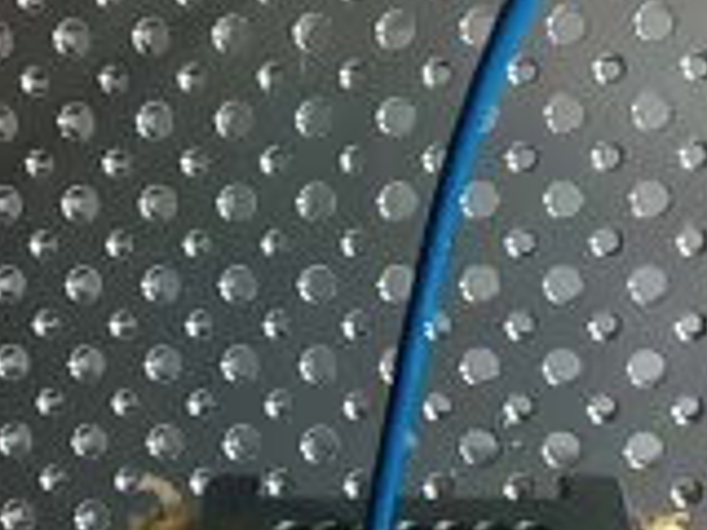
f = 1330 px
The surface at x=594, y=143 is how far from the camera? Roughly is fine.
0.31 m.
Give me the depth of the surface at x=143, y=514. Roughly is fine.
0.34 m.
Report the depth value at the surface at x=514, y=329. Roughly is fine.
0.32 m.
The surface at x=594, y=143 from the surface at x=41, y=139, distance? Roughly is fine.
0.14 m.
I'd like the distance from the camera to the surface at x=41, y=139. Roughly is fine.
0.34 m.
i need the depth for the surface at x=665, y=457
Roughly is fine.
0.31 m.
